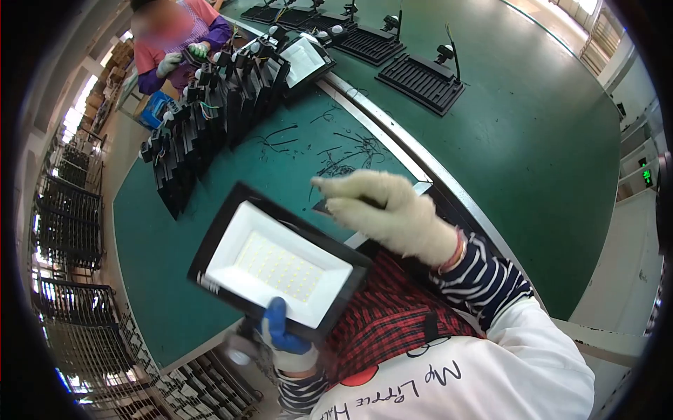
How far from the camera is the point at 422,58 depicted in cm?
41.2

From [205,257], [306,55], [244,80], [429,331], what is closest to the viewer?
[205,257]

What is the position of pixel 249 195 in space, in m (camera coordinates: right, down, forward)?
(-0.101, -0.013, 0.209)

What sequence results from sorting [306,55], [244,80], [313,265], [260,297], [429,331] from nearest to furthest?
[260,297]
[313,265]
[429,331]
[244,80]
[306,55]

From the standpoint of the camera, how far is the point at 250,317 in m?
0.218

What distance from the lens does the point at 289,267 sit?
0.239 metres

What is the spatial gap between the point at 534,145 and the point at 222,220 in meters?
0.629

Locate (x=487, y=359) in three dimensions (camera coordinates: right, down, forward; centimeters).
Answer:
(15.8, 17.1, 15.7)

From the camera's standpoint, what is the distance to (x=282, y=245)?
0.236 metres

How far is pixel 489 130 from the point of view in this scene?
0.379 metres

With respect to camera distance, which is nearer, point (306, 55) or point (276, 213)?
point (276, 213)

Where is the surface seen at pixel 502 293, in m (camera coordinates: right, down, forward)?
(0.221, 0.122, 0.229)

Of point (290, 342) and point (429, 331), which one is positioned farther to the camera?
point (429, 331)

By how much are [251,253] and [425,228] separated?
0.623ft

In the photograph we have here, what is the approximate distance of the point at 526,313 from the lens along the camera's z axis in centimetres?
17.9

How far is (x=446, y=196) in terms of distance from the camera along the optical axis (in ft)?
1.275

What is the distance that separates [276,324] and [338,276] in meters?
0.095

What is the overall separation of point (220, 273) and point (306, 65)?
0.451 metres

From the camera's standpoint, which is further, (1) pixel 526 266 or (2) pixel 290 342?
(1) pixel 526 266

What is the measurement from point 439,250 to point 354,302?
1.158 feet

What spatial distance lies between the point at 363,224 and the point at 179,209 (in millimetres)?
478

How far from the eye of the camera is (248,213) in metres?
0.215

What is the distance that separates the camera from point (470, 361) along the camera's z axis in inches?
6.70
